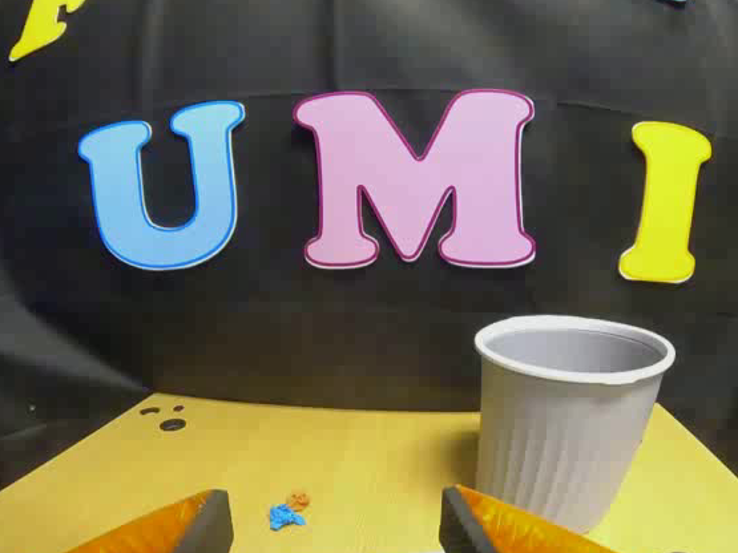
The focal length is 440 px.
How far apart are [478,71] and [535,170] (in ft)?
0.722

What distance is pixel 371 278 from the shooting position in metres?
0.708

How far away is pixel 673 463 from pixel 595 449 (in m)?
0.348

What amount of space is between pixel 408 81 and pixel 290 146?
23.9cm

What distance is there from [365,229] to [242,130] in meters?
0.289

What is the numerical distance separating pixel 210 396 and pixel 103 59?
0.833m

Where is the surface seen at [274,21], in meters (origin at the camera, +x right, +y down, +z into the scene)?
(-0.158, -0.536, 0.633)

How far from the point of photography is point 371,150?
673 millimetres

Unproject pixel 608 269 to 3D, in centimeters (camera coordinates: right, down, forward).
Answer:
(43.5, -2.4, 68.4)

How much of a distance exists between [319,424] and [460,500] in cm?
63.2

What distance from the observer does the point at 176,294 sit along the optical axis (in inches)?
28.65

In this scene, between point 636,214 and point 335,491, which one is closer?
point 335,491

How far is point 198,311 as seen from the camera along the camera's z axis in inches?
28.86

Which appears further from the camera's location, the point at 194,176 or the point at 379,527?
the point at 194,176

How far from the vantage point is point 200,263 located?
2.332 ft

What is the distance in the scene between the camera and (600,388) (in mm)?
328

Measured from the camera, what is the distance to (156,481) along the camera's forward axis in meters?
0.485

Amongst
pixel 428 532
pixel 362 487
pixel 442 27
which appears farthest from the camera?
pixel 442 27

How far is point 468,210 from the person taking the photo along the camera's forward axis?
685mm

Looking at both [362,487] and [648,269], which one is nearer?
[362,487]

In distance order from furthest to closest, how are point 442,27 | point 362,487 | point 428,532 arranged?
point 442,27 > point 362,487 > point 428,532

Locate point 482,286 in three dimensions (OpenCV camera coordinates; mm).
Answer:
(192, 17, 702)

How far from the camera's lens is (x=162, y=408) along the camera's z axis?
73.5cm
